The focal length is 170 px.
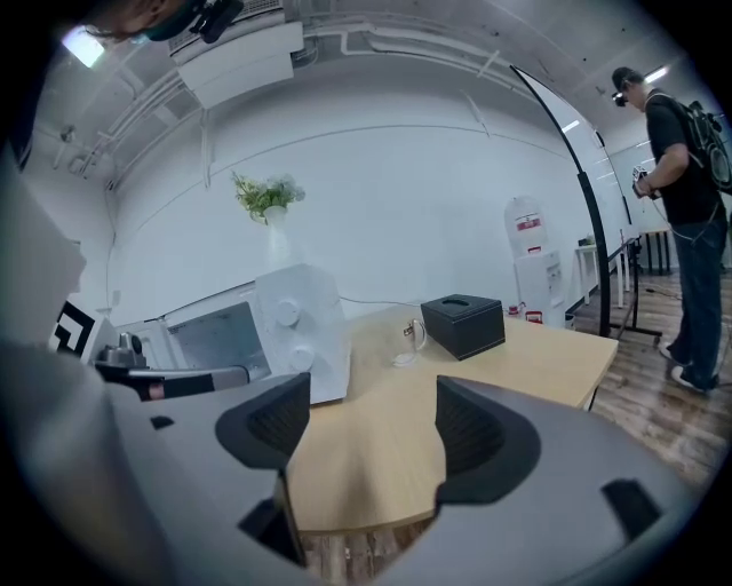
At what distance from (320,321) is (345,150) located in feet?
4.533

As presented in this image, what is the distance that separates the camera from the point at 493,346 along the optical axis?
0.318m

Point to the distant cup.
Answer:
(406, 342)

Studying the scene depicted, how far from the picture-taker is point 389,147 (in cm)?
110.9

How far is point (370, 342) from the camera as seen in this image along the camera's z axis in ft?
1.863

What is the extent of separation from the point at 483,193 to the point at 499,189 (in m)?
0.238

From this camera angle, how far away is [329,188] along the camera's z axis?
107.3 cm

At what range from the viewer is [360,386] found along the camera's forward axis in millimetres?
329

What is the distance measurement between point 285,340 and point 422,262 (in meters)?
1.063

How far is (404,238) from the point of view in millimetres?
1136

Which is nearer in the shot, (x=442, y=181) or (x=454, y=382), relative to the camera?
(x=454, y=382)

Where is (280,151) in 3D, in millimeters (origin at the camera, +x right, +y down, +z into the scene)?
(-682, -1087, 1020)

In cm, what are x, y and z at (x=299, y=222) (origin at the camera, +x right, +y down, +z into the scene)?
(-47.0, -46.9, 105.7)

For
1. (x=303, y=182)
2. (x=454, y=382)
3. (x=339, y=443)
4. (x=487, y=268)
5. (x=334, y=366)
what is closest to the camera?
(x=454, y=382)

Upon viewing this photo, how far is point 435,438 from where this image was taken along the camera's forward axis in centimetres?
16.8

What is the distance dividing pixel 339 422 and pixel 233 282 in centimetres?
122.2

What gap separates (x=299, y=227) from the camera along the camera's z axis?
1058 mm

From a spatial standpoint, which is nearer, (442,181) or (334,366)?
(334,366)
